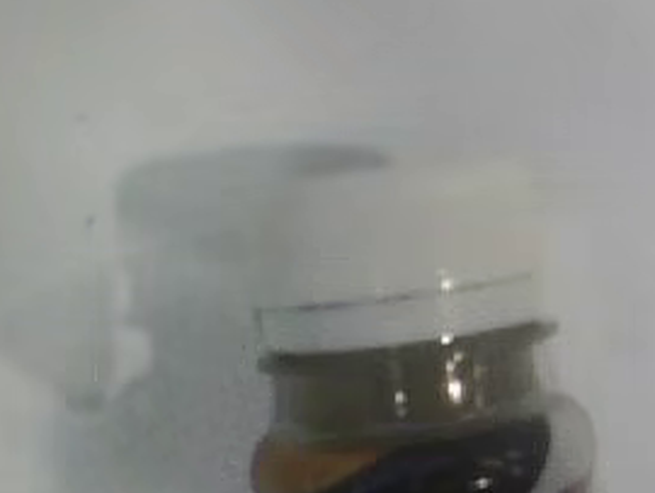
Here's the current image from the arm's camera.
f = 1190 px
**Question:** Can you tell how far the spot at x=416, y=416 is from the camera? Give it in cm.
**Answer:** 11.7 cm

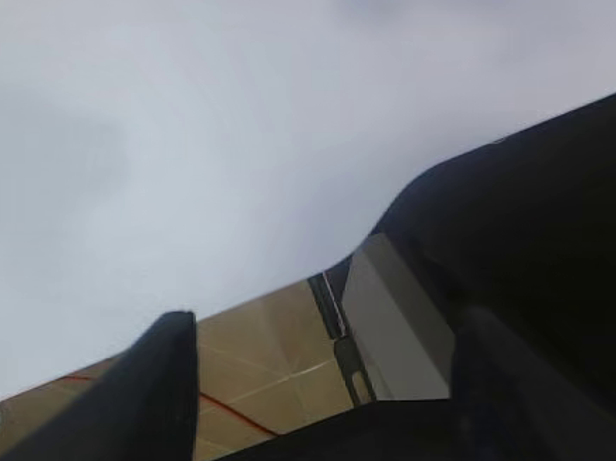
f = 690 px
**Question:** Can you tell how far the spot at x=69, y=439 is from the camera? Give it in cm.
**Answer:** 8.1 cm

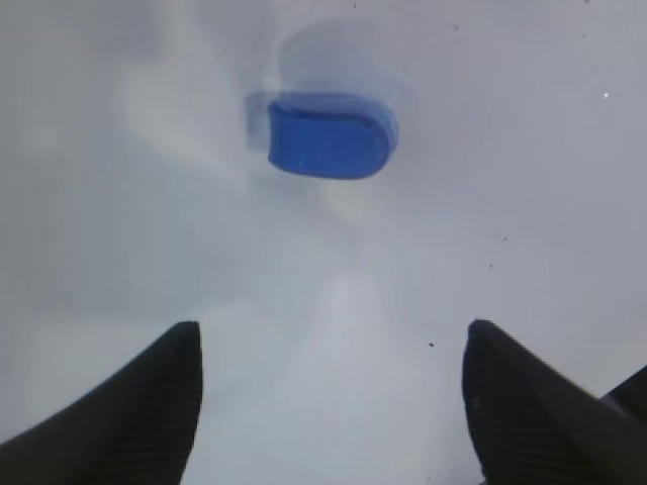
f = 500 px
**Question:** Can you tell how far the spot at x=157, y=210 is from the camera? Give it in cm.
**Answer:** 18.7 cm

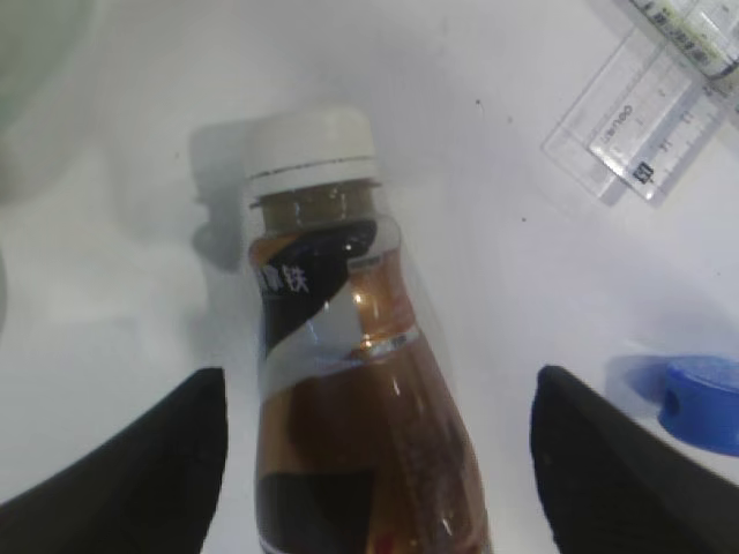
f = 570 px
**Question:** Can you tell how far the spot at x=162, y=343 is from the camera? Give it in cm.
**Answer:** 16.8 cm

